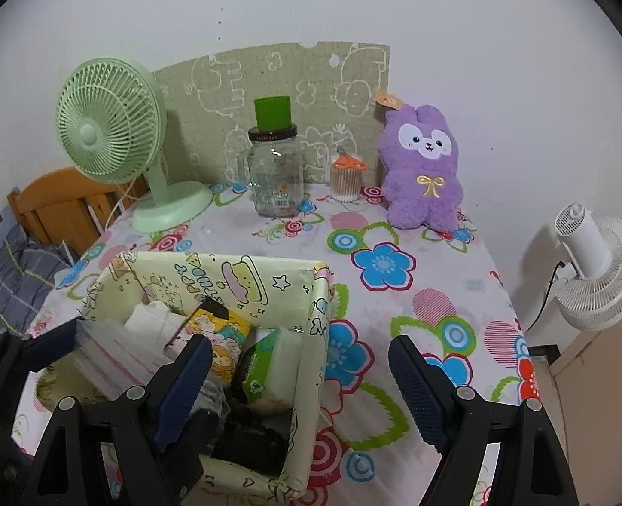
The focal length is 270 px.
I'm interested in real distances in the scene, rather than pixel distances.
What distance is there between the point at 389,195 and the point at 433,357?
0.832 feet

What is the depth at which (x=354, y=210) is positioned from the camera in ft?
1.423

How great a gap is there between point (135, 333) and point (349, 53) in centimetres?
49.7

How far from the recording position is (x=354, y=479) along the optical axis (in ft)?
0.469

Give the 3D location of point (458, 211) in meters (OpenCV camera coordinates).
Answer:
(0.275, -0.080, 0.434)

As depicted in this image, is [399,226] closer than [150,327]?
No

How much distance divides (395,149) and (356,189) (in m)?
0.102

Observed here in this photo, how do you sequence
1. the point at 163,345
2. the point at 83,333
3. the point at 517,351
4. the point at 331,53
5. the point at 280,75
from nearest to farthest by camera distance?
1. the point at 83,333
2. the point at 163,345
3. the point at 517,351
4. the point at 331,53
5. the point at 280,75

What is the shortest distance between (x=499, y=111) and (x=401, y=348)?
0.532m

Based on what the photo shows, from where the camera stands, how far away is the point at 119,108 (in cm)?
23.9

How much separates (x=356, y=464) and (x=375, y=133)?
491 mm

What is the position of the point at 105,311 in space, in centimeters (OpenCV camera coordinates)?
(-18.0, 4.8, 17.6)

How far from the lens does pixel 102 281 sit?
17.7 cm

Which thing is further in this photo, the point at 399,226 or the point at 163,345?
the point at 399,226

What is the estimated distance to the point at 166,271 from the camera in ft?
0.668

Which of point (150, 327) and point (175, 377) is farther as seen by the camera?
point (150, 327)

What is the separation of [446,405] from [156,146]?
1.364 ft

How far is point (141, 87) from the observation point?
0.791 feet

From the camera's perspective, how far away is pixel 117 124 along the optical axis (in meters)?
0.251

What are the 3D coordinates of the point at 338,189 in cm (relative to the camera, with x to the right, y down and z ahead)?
(4.7, -11.0, 44.8)

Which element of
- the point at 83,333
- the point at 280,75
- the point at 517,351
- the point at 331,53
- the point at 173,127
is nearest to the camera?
the point at 83,333

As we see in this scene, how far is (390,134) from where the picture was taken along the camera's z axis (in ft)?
1.252

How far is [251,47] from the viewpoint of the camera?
0.363 metres
